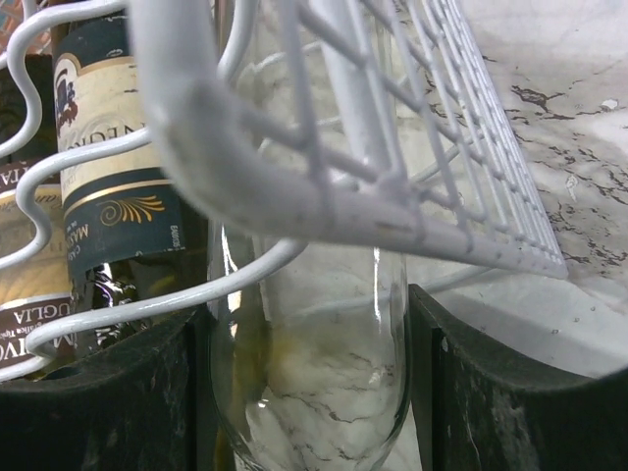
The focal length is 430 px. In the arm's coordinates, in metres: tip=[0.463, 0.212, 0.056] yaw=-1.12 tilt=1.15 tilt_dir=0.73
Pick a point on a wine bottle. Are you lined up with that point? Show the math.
Wine bottle: at (137, 235)
Going straight down, the gripper lands at: (319, 292)
Error right in the picture ≈ -0.050 m
Error up in the picture ≈ 0.021 m
Picture right, in the arm's axes = (cos(yaw), sin(yaw)) = (cos(-1.12), sin(-1.12)) = (0.436, -0.900)
Picture up, in the arm's axes = (-sin(yaw), cos(yaw)) = (0.900, 0.436)
Move = error right × picture right + error up × picture up = -0.050 × (0.436, -0.900) + 0.021 × (0.900, 0.436) = (-0.003, 0.054) m
New position = tip + move = (0.463, 0.212) + (-0.003, 0.054) = (0.460, 0.266) m
Distance to move = √((-0.003)² + 0.054²) = 0.054 m
Lined up (within 0.02 m)? 0.054 ≥ 0.02, so no
